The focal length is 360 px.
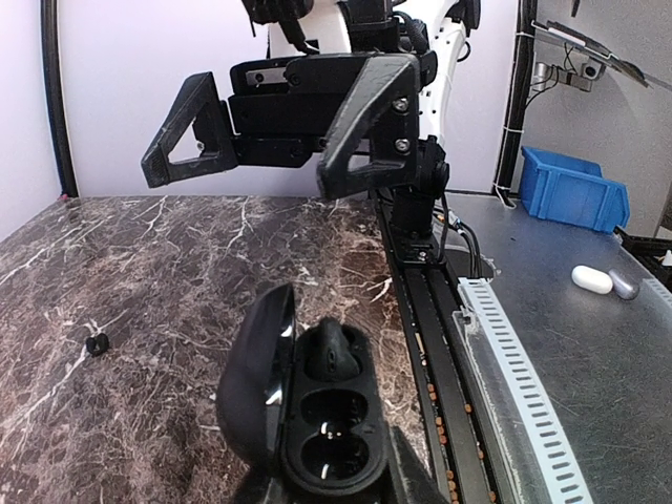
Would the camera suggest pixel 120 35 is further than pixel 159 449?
Yes

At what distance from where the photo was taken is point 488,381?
11.63 inches

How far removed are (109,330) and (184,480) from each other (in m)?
0.200

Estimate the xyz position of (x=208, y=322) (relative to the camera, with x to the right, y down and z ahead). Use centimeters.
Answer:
(-12.5, 7.3, 36.1)

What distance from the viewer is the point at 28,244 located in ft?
1.598

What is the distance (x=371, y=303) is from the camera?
0.400 m

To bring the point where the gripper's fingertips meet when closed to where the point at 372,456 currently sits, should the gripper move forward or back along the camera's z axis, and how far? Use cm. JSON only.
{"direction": "back", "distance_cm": 2.6}

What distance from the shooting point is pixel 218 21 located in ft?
1.874

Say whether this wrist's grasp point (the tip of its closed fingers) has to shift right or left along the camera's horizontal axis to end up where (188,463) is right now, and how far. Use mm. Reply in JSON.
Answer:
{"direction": "left", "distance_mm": 105}

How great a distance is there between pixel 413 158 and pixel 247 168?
0.582 m

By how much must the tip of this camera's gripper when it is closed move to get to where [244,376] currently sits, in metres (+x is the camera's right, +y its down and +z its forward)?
(-0.020, -0.029, -0.022)

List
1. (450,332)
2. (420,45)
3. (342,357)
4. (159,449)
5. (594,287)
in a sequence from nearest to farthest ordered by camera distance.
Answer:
(342,357) < (159,449) < (420,45) < (450,332) < (594,287)

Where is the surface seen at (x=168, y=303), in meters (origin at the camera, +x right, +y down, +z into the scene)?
(-0.182, 0.058, 0.383)

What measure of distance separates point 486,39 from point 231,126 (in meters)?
0.618

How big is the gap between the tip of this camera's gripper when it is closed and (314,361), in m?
0.026

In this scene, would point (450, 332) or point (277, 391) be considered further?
point (450, 332)

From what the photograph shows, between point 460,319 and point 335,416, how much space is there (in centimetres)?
32.7

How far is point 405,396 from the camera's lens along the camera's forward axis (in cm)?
28.9

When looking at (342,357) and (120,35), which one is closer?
(342,357)

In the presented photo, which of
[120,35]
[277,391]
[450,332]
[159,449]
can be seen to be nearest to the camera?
[277,391]

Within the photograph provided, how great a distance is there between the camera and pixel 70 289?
39.0cm

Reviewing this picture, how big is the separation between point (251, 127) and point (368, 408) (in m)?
0.187

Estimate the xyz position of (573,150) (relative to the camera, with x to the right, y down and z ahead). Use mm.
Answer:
(702, -293, 833)

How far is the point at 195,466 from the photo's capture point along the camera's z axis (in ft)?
0.724

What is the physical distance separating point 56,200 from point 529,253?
100.2 centimetres

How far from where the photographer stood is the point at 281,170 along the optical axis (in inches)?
27.72

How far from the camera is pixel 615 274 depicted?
1.356 ft
